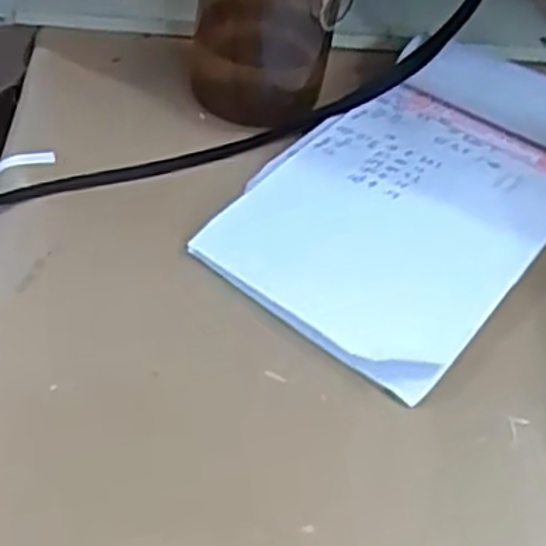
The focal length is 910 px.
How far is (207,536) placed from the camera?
346 millimetres

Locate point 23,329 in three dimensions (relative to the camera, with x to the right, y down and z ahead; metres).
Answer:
(-0.108, 0.024, 0.386)

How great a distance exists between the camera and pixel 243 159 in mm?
483

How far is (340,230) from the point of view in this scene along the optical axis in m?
0.444

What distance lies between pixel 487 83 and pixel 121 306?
0.246 meters

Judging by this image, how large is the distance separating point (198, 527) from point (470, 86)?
29.1 centimetres

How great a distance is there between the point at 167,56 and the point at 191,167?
0.095 metres

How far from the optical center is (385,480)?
36.6 centimetres

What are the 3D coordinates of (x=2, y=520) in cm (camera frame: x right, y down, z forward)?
(-10.0, 9.1, 33.4)

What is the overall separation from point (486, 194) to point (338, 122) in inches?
3.41

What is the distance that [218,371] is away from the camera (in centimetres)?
39.4

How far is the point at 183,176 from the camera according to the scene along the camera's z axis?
473mm

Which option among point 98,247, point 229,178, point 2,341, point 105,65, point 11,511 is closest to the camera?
point 11,511

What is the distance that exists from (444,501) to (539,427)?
59 millimetres

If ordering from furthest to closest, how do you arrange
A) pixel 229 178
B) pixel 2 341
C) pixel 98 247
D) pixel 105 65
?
pixel 105 65 → pixel 229 178 → pixel 98 247 → pixel 2 341

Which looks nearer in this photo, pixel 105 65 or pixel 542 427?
pixel 542 427

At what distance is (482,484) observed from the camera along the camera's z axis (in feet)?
1.217

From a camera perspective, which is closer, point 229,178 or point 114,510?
point 114,510

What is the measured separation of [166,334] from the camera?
1.322 feet

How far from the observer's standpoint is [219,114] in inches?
19.99

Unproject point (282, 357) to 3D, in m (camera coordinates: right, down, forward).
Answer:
(0.004, 0.036, 0.402)

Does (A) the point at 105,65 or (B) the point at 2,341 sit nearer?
(B) the point at 2,341

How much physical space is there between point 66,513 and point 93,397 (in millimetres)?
50
